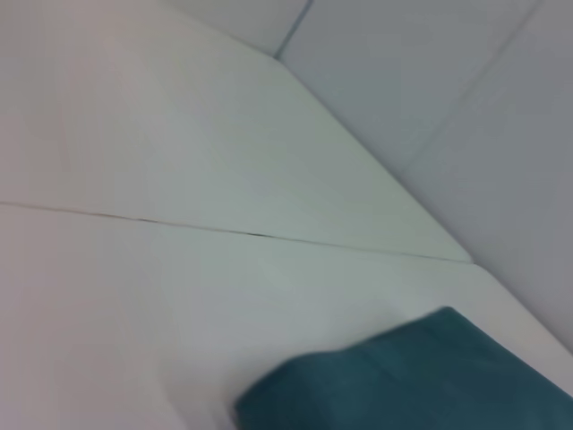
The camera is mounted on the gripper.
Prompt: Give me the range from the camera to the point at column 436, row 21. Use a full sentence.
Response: The point at column 436, row 21 appears at a camera distance of 35.1 in.

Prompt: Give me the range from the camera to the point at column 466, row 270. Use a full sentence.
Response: The point at column 466, row 270 appears at a camera distance of 29.2 in.

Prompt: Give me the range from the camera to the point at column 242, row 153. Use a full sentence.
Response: The point at column 242, row 153 appears at a camera distance of 23.3 in.

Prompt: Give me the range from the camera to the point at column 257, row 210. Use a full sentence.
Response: The point at column 257, row 210 appears at a camera distance of 19.7 in.

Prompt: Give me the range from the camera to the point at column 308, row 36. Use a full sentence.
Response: The point at column 308, row 36 appears at a camera distance of 41.9 in.

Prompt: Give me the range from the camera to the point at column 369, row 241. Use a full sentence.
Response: The point at column 369, row 241 appears at a camera distance of 24.1 in.

